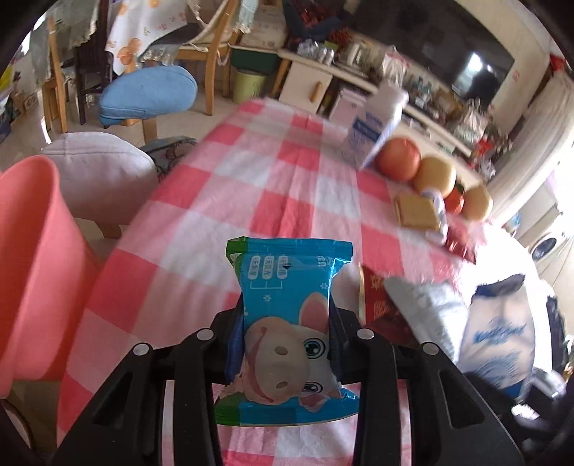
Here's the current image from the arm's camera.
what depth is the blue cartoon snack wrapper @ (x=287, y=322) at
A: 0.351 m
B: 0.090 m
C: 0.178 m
B
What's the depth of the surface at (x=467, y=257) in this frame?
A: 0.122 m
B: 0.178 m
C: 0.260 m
C
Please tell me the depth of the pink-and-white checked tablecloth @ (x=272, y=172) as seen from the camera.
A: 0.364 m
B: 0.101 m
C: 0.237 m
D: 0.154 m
C
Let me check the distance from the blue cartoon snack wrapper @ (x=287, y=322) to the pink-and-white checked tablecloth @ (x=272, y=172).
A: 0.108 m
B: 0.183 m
B
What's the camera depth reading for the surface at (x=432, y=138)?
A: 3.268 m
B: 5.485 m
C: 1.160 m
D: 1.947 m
C
